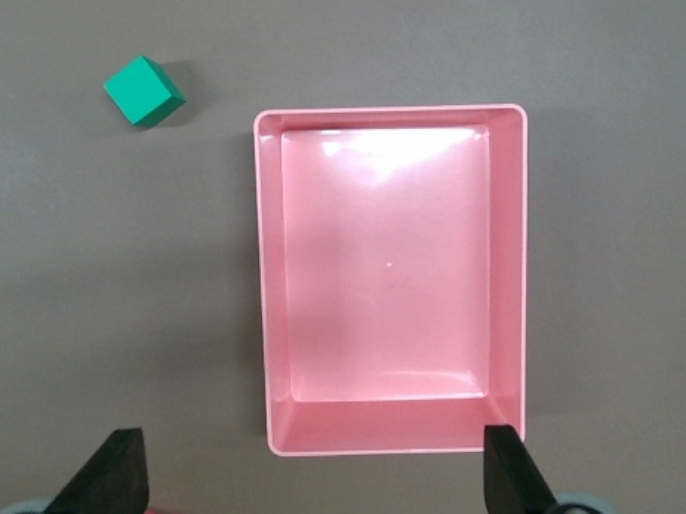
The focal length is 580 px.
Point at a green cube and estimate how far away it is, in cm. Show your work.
Pixel: (144, 91)
Opposite edges: (124, 66), (163, 117)
Size in the image = √((163 - 124)² + (117 - 66)²) = 64 px
Physical size ≈ 5.9 cm
Distance = focal length · physical size / size in the image = 580 · 5.9 / 64 = 53.5 cm
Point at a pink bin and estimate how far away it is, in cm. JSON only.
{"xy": [394, 208], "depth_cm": 60.8}
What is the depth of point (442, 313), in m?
0.620
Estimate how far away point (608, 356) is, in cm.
62.4
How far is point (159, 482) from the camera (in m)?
0.647
